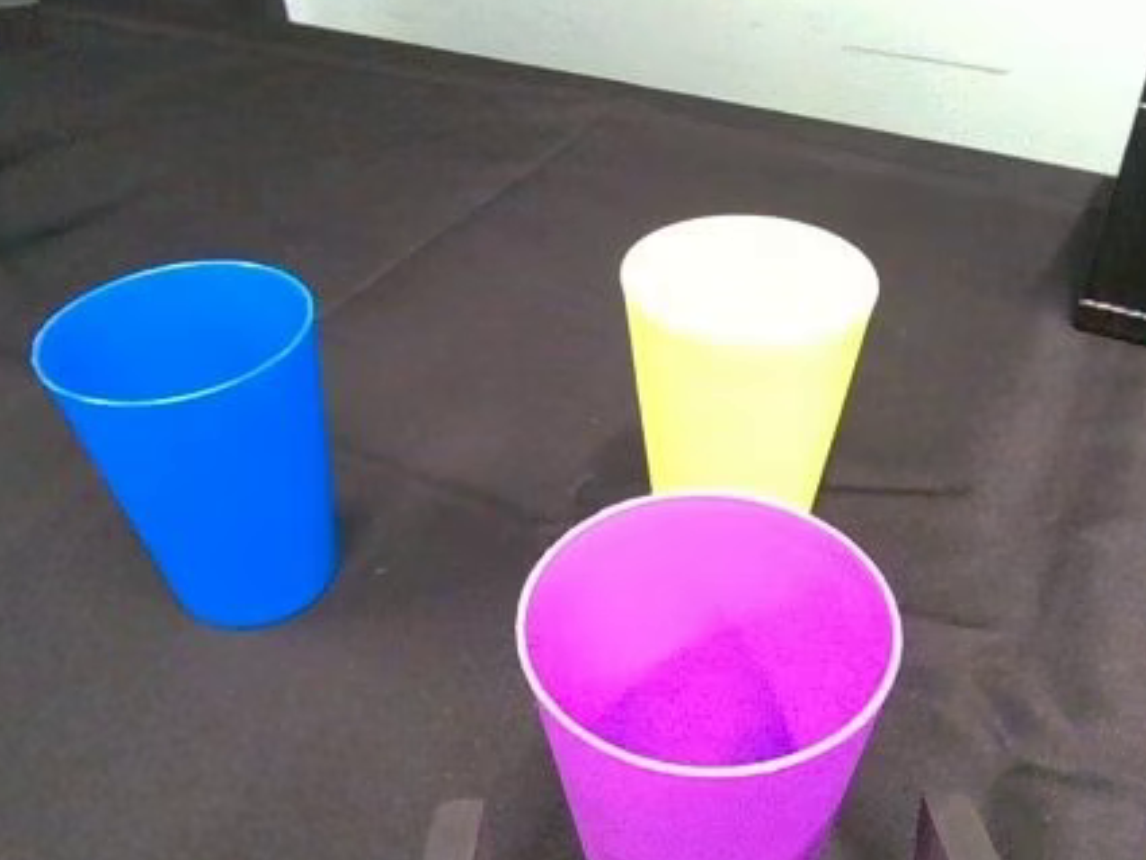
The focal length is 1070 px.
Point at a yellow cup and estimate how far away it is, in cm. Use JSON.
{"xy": [748, 311], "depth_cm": 29.8}
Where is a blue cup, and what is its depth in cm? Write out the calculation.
Position in the image: (179, 367)
Opposite edges: (167, 267), (203, 618)
Size in pixels = sqrt((203 - 167)**2 + (618 - 267)**2) = 353 px
Actual size ~ 9.2 cm
Distance = focal length * actual size / size in pixels = 1070 * 9.2 / 353 = 27.9 cm
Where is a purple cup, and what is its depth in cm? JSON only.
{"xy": [707, 634], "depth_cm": 22.0}
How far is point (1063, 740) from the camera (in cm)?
25.7
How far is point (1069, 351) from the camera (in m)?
0.388
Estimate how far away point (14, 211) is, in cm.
48.4
